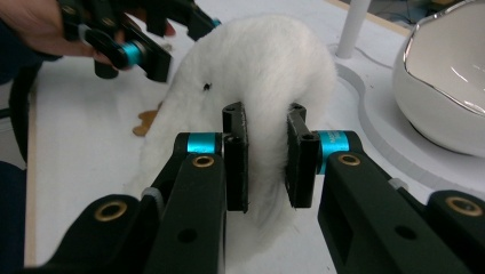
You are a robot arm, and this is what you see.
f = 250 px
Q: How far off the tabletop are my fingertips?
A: ~8.9 centimeters
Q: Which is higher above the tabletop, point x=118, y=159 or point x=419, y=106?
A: point x=419, y=106
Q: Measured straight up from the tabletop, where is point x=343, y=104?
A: ~0.0 centimeters
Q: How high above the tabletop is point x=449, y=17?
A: ~8.8 centimeters
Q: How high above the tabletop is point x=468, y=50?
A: ~6.7 centimeters
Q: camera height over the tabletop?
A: ~17.5 centimeters
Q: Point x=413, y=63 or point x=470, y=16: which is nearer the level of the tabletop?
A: point x=413, y=63
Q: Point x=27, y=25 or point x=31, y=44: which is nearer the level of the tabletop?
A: point x=31, y=44
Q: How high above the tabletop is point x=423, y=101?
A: ~5.9 centimeters
